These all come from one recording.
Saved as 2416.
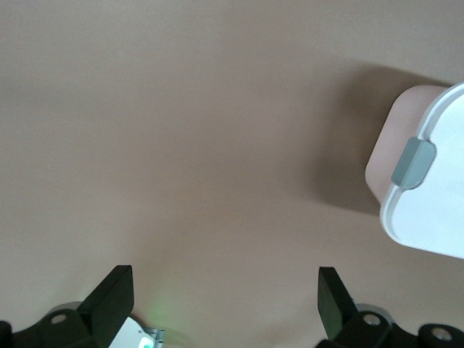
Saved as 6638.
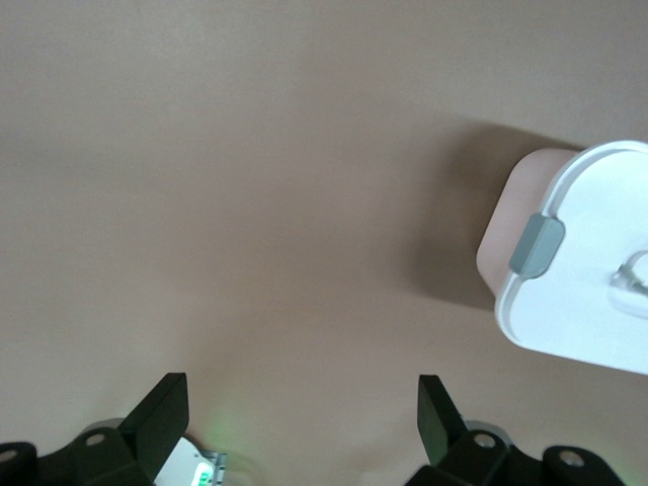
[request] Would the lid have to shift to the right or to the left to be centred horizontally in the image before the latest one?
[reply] left
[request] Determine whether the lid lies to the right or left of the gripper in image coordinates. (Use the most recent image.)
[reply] right
